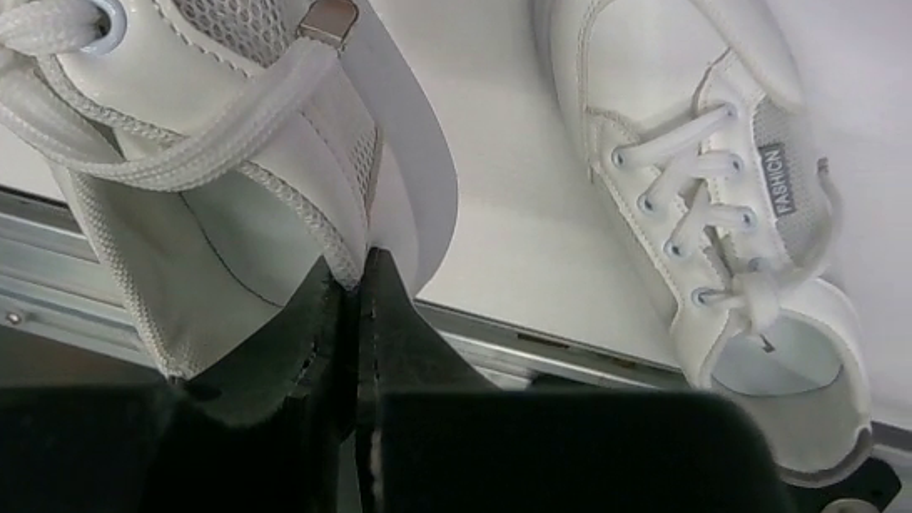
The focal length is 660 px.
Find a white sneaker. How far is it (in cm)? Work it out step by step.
Position in the image: (665, 49)
Endpoints: (622, 233), (816, 161)
Apparent span = √((816 - 622)² + (233 - 161)²) = 207 px
Physical span ≈ 7.7 cm
Depth = focal length × physical span / apparent span = 660 × 7.7 / 207 = 24.6 cm
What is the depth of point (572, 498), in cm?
3.1
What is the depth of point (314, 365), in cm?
8.3
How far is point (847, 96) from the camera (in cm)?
27.1
